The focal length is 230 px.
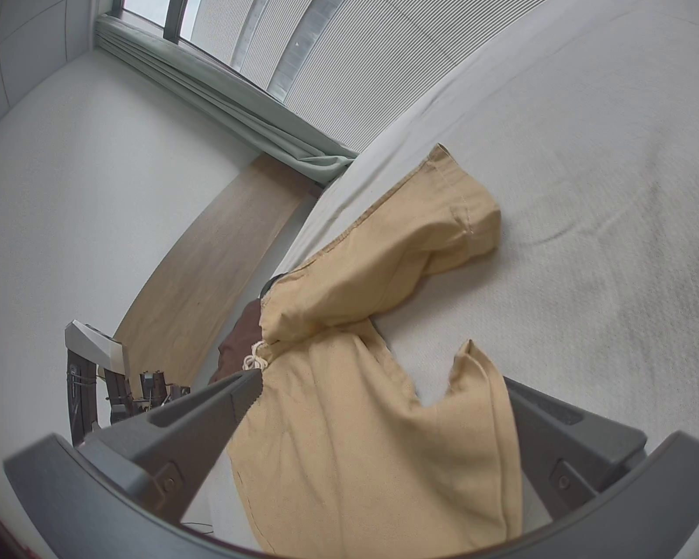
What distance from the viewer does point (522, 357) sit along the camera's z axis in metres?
0.09

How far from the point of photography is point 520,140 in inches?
5.89

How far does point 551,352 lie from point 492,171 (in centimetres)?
16.3

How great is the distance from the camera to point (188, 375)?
798 mm

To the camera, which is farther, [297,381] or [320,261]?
[320,261]

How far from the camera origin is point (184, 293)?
2.885 ft

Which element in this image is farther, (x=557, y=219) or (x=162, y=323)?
(x=162, y=323)

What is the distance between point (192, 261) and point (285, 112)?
89.5 cm

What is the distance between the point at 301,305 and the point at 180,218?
3.652 feet

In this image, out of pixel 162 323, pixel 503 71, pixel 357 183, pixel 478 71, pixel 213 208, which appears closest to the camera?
pixel 503 71

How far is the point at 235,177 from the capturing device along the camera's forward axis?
1.16m

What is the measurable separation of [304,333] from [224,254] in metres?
0.93

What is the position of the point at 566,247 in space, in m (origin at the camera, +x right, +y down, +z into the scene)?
(0.112, -0.014, 0.087)

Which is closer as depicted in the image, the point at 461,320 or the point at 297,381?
the point at 461,320

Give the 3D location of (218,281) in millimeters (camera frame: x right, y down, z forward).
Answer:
(-600, 16, 967)

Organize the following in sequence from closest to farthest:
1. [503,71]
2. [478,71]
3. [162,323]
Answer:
[503,71]
[478,71]
[162,323]

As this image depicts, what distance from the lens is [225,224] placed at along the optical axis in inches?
41.31

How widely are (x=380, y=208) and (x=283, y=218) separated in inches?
39.86

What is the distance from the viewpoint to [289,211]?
1.26 metres

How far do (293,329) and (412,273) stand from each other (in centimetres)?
17.9

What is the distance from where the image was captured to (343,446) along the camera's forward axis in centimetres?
14.1

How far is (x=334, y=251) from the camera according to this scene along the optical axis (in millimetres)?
409

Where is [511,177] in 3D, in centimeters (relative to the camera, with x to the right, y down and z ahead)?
(12.9, -7.9, 14.3)
